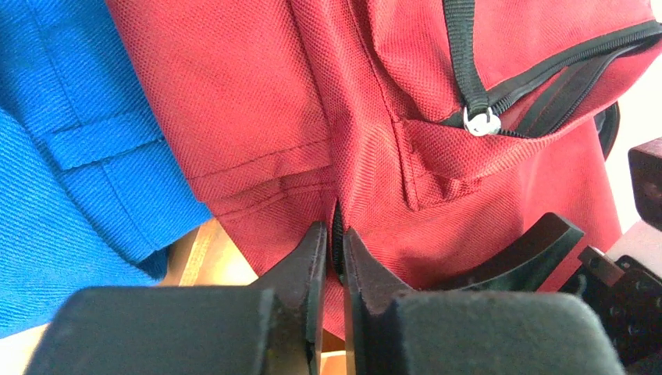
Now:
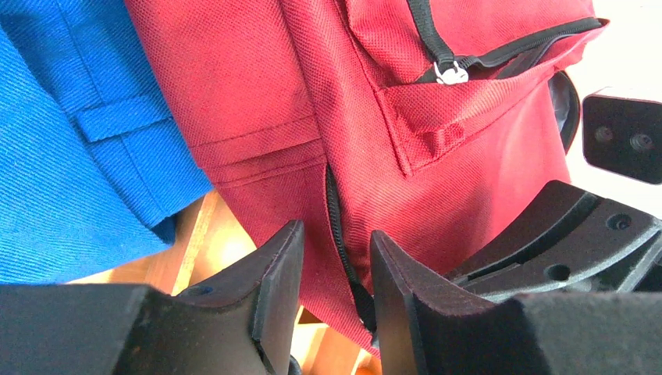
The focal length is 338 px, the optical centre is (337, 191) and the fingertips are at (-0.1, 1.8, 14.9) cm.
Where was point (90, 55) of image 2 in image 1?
[65, 63]
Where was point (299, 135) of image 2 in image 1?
[311, 160]
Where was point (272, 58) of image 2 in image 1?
[285, 77]
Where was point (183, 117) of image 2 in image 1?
[181, 143]
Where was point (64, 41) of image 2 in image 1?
[33, 46]
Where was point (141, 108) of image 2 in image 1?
[126, 129]
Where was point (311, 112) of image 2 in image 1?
[324, 136]
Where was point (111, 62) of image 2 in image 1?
[89, 72]
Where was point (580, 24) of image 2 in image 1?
[641, 29]
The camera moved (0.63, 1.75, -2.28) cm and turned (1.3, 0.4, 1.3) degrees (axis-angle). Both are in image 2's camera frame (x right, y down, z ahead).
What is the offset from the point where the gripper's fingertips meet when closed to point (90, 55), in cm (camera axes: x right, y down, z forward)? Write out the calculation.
In image 1: (65, 63)
Lens distortion: small
Without the rotation = (65, 63) rotated by (-1.3, -0.4, -1.3) degrees = (61, 77)
Shift in x = 61 - 90 = -29 px
Pixels from centre = 61 - 337 = -276 px
Depth = (focal length * move right - pixels from centre * move ahead) / shift = (338 * 0.63 - (-276) * (-2.28)) / (-29) = (212.94 - 629.28) / (-29) = -416.34 / (-29) = 14.4 cm
Right of the camera: about -10.7 cm
Down from the camera: about -5.8 cm
Offset = (right, down, depth) - fingertips = (-10.7, -5.8, 14.4) - (-0.1, 1.8, 14.9) = (-10.6, -7.6, -0.5) cm
Between the fingers? no
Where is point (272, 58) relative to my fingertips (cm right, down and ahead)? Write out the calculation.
In image 1: (285, 77)
Lens distortion: small
Without the rotation = (285, 77) rotated by (-1.3, -0.4, -1.3) degrees = (280, 87)
Shift in y = 87 - 58 = 29 px
Pixels from centre = 87 - 191 = -104 px
Depth = (focal length * move down - pixels from centre * move ahead) / shift = (338 * 1.75 - (-104) * (-2.28)) / 29 = (591.5 - 237.12) / 29 = 354.38 / 29 = 12.2 cm
Right of the camera = (x - centre x) * depth / focal length = (272 - 337) * 12.2 / 338 = -2.3 cm
Down from the camera = (y - centre y) * depth / focal length = (58 - 191) * 12.2 / 338 = -4.8 cm
Offset = (right, down, depth) - fingertips = (-2.3, -4.8, 12.2) - (-0.1, 1.8, 14.9) = (-2.2, -6.6, -2.7) cm
Between the fingers? no
